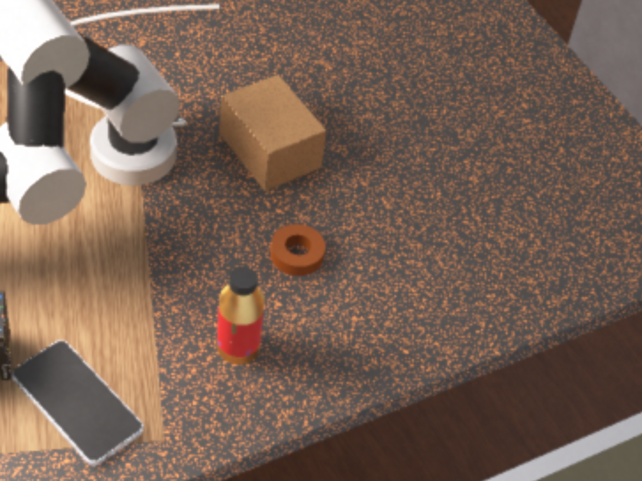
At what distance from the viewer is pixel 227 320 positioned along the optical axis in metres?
1.410

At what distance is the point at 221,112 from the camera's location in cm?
165.8

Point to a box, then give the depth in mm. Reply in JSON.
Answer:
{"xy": [271, 131], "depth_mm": 1607}

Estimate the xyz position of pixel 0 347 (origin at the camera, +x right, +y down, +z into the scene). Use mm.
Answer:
(-342, 114, 1373)

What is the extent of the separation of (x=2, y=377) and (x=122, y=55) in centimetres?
41.2

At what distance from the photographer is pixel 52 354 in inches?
56.67

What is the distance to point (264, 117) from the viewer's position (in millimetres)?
1621

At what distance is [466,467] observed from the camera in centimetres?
225.6

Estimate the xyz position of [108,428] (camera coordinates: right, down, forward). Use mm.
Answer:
(-228, 202, 1387)

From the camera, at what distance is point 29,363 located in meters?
1.429

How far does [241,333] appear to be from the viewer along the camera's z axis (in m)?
1.419

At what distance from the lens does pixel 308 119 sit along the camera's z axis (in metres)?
1.627
